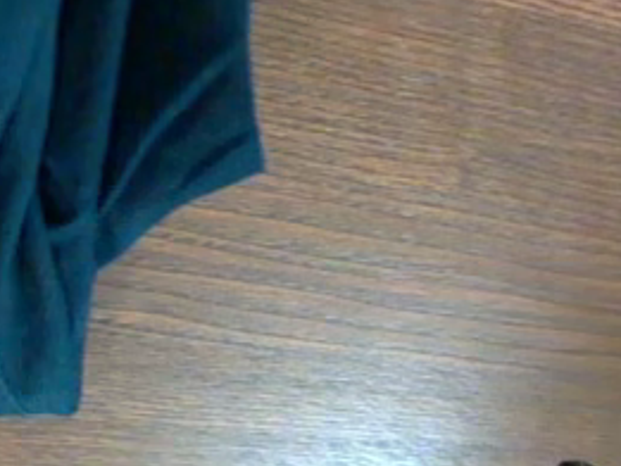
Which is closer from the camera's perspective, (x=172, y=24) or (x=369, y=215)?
(x=172, y=24)

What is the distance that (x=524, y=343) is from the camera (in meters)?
0.252

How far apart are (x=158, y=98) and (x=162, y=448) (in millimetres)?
101

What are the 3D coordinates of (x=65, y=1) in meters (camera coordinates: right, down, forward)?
(-0.050, -0.047, 0.150)

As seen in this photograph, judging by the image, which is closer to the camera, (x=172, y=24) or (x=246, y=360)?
(x=172, y=24)

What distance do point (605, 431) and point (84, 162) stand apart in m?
0.199

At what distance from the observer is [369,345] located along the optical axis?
0.752 ft

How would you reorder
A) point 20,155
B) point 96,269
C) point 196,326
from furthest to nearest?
point 196,326 → point 96,269 → point 20,155

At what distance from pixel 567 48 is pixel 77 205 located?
157mm

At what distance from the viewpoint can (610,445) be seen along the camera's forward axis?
0.897ft

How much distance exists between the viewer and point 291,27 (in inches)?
8.08

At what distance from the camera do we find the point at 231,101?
0.155 meters

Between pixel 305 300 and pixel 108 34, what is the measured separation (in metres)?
0.097

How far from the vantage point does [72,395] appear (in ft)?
0.561

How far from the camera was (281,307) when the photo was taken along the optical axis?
8.49 inches

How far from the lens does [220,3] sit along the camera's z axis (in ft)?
0.512

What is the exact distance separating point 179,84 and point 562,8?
0.134 m

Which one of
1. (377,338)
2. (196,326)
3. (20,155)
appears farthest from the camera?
(377,338)

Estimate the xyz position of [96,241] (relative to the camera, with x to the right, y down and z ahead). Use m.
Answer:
(-0.047, 0.002, 0.164)

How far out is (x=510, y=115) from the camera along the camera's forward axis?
9.35 inches

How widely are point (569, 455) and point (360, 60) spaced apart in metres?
0.147

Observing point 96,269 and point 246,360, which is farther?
point 246,360

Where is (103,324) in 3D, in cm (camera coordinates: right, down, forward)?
(-5.4, 2.4, 19.5)
